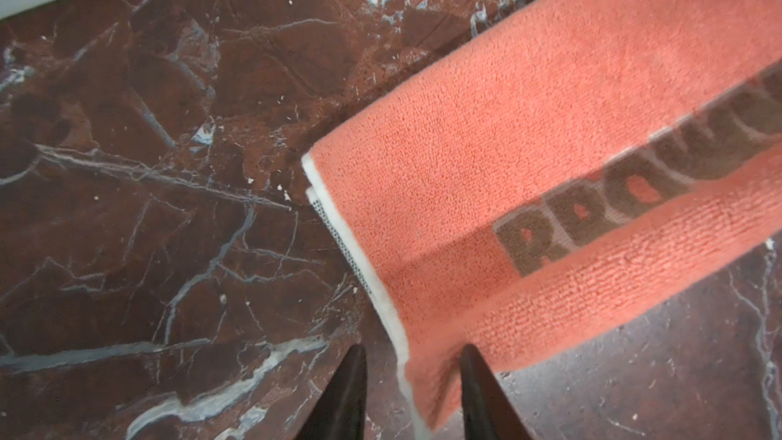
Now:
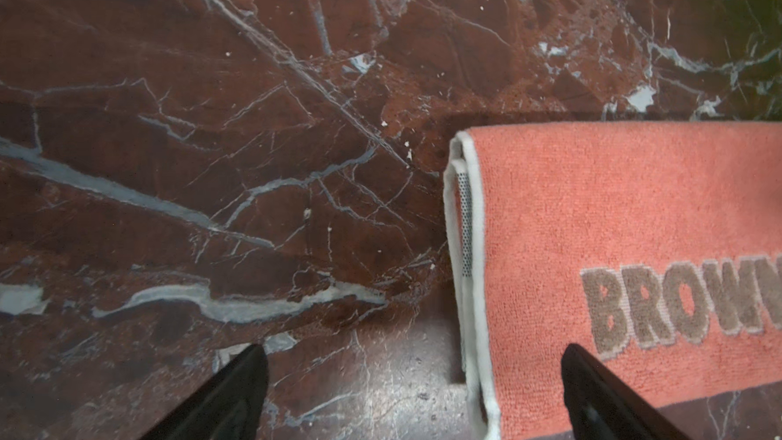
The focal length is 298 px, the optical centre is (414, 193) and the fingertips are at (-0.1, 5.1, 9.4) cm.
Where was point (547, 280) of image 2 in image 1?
[455, 253]
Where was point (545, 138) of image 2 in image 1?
[387, 111]
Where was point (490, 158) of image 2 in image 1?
[332, 171]
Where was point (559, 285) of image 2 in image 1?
[470, 252]
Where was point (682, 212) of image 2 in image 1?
[598, 96]
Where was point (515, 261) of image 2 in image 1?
[413, 252]
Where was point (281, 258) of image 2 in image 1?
[220, 348]
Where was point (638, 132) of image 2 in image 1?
[499, 36]
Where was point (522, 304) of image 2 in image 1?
[434, 291]
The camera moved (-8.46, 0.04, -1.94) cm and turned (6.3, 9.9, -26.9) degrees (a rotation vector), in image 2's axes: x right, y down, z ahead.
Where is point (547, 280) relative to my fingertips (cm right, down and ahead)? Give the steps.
Same point in image 1: (455, 253)
Lens distortion: small
Corrected for the turn = (455, 253) rotated by (-6.3, -9.9, 26.9) degrees = (365, 287)
Shift in x = 365 - 547 = -182 px
Pixels from centre = 365 - 414 = -49 px
Depth = (focal length * move right - pixels from centre * move ahead) / shift = (298 * (-8.46) - (-49) * (-1.94)) / (-182) = (-2521.08 - 95.06) / (-182) = -2616.14 / (-182) = 14.4 cm
Right of the camera ~ 6.4 cm
Down from the camera ~ 3.9 cm
From the fingertips = (right, down, depth) - fingertips = (6.4, 3.9, 14.4) - (-0.1, 5.1, 9.4) = (6.5, -1.2, 5.0) cm
Would the fingertips close on that exact spot? no
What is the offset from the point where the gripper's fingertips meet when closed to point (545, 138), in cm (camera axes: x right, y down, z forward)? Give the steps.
Same point in image 1: (387, 111)
Lens distortion: small
Corrected for the turn = (387, 111) rotated by (-6.3, -9.9, 26.9) degrees = (370, 128)
Shift in x = 370 - 545 = -175 px
Pixels from centre = 370 - 414 = -44 px
Depth = (focal length * move right - pixels from centre * move ahead) / shift = (298 * (-8.46) - (-44) * (-1.94)) / (-175) = (-2521.08 - 85.36) / (-175) = -2606.44 / (-175) = 14.9 cm
Right of the camera ~ 6.5 cm
Down from the camera ~ -2.6 cm
From the fingertips = (right, down, depth) - fingertips = (6.5, -2.6, 14.9) - (-0.1, 5.1, 9.4) = (6.6, -7.7, 5.5) cm
Would the fingertips close on that exact spot? no
